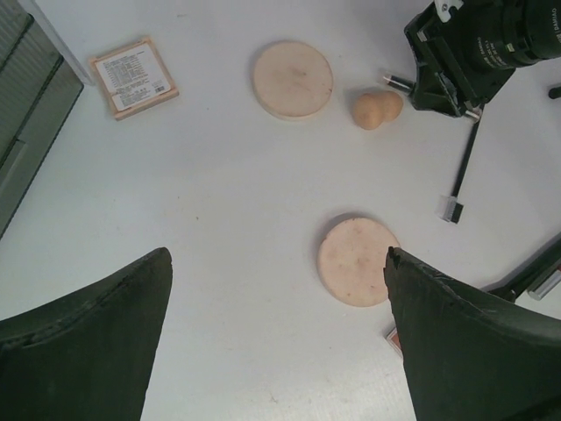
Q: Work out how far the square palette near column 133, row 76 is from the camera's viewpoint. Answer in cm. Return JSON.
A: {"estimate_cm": 38.8}
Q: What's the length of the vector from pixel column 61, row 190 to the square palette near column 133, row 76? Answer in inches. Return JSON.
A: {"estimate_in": 5.3}
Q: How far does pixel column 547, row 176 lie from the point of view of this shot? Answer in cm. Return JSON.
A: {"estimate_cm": 43.5}
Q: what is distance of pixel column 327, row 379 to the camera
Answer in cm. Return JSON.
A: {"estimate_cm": 36.7}
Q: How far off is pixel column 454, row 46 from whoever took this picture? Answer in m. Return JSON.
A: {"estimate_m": 0.315}
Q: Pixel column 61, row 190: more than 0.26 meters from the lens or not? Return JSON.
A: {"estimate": true}
